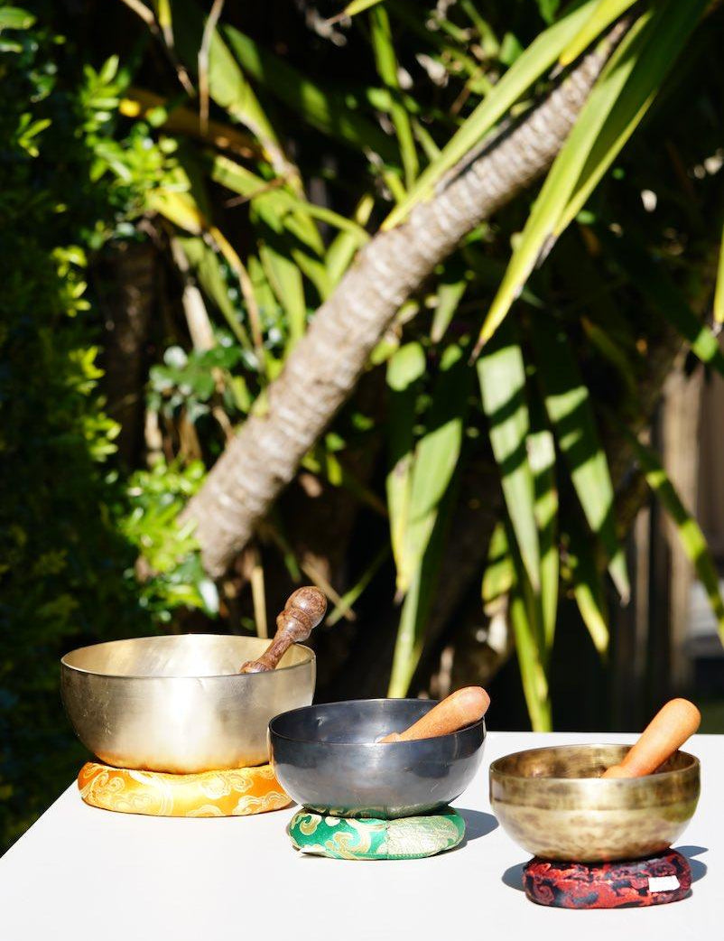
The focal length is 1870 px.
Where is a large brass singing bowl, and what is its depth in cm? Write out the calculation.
Pixel: (180, 700)
Endpoints: (65, 703), (313, 693)
Span in pixels = sqrt((313 - 65)^2 + (703 - 693)^2) = 248 px
Actual span ≈ 19.0 cm
Depth = focal length * actual span / span in pixels = 1870 * 19.0 / 248 = 143.3 cm
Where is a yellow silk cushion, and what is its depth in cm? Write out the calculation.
Pixel: (181, 791)
Endpoints: (78, 787), (291, 799)
Span in pixels = sqrt((291 - 78)^2 + (799 - 787)^2) = 213 px
Actual span ≈ 16.3 cm
Depth = focal length * actual span / span in pixels = 1870 * 16.3 / 213 = 143.1 cm
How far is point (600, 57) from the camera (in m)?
2.083
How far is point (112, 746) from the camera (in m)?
1.438
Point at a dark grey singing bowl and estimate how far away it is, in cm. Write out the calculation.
Pixel: (366, 765)
Endpoints: (269, 752), (478, 765)
Span in pixels = sqrt((478 - 269)^2 + (765 - 752)^2) = 209 px
Actual span ≈ 14.6 cm
Depth = focal length * actual span / span in pixels = 1870 * 14.6 / 209 = 130.6 cm
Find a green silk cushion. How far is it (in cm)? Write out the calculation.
Pixel: (375, 835)
Endpoints: (291, 835), (464, 833)
Span in pixels = sqrt((464 - 291)^2 + (835 - 833)^2) = 173 px
Actual span ≈ 12.1 cm
Depth = focal length * actual span / span in pixels = 1870 * 12.1 / 173 = 130.8 cm
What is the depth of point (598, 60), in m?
2.085
